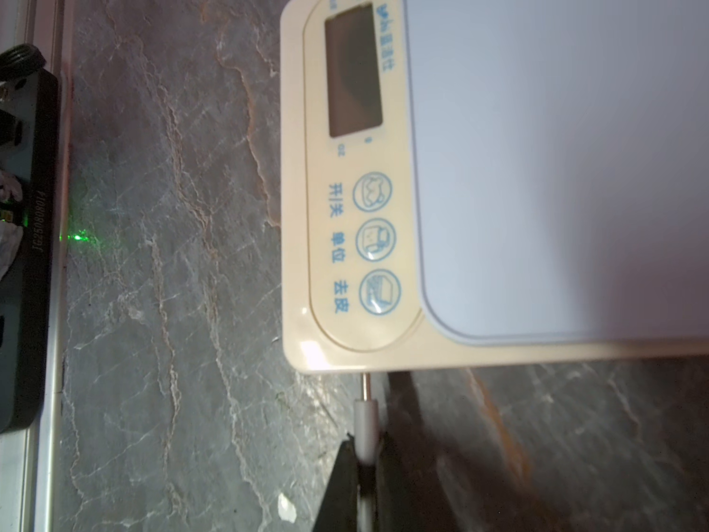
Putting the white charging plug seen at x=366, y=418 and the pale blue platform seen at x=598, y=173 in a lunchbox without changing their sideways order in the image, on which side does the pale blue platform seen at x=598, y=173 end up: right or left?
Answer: right
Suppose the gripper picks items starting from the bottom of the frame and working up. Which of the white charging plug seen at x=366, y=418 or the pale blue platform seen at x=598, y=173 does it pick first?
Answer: the white charging plug
